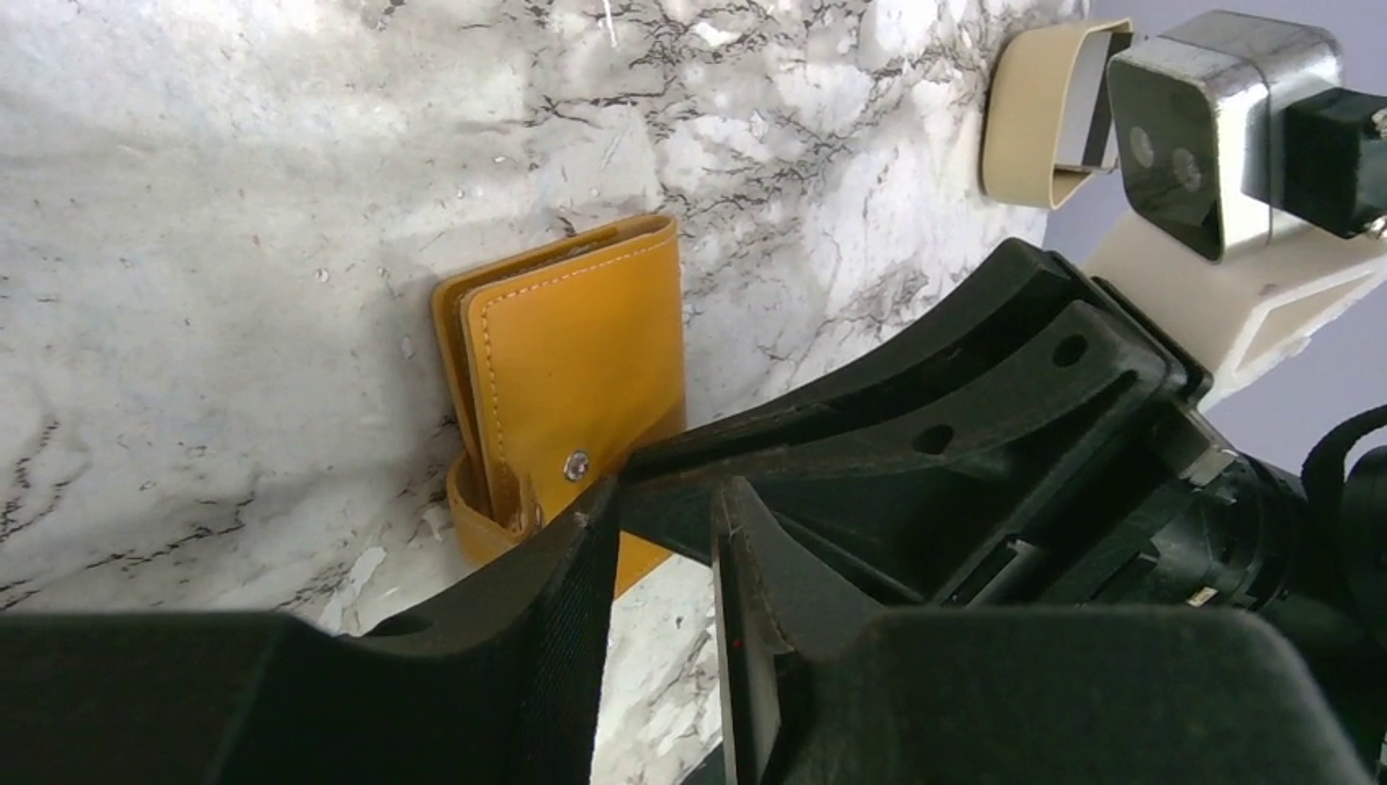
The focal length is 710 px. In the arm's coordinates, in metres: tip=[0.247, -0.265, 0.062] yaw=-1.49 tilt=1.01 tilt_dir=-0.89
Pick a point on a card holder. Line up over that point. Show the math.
Card holder: pixel (561, 319)
Going straight down, the gripper lands at: (550, 446)
Offset right in the picture ≈ 0.005 m
Offset up in the picture ≈ 0.030 m
Picture right, in the arm's axes = (cos(yaw), sin(yaw)) = (cos(-1.49), sin(-1.49)) = (0.081, -0.997)
Picture up, in the arm's axes = (-sin(yaw), cos(yaw)) = (0.997, 0.081)
Move = offset right × picture right + offset up × picture up = 0.005 × (0.081, -0.997) + 0.030 × (0.997, 0.081) = (0.030, -0.003) m
Target = tip + move = (0.247, -0.265) + (0.030, -0.003) = (0.277, -0.268) m
Length of the move = √(0.030² + (-0.003)²) = 0.030 m
Lined up before the move (within 0.02 m)? 0.030 ≥ 0.02, so no
